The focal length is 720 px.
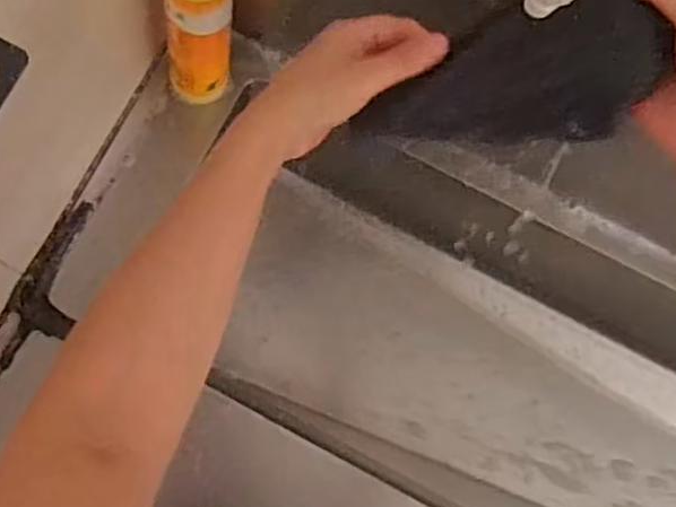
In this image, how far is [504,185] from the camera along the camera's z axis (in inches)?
30.20

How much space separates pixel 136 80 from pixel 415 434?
537 mm

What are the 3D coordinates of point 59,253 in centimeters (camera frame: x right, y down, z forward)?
(-27.2, 0.1, 65.9)

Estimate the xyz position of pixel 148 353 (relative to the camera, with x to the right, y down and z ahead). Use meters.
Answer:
(-0.097, 0.051, 0.351)

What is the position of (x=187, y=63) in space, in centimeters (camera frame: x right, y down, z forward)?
(-13.9, -16.9, 62.9)

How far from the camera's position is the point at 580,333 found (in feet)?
3.15

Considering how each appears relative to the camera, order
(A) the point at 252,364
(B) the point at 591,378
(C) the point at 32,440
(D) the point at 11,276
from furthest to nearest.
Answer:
(B) the point at 591,378 → (A) the point at 252,364 → (D) the point at 11,276 → (C) the point at 32,440

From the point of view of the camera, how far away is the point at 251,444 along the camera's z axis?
662 millimetres

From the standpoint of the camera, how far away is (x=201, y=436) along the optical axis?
0.65 metres

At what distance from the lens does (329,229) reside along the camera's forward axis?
93.0cm

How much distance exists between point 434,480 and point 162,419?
0.61m

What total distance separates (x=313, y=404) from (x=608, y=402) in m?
0.37

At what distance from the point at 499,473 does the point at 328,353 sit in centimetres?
25.3

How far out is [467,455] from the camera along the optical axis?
36.15 inches

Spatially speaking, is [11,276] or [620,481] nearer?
[11,276]

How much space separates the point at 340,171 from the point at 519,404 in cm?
37.1

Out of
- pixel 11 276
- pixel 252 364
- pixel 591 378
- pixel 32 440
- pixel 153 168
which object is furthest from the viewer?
pixel 591 378

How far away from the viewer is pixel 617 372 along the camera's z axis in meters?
0.96

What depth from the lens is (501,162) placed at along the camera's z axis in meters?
0.76

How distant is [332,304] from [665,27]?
58.2 centimetres

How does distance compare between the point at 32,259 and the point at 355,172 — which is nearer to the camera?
the point at 32,259

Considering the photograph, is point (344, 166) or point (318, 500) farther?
point (344, 166)

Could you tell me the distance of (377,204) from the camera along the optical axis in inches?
37.72
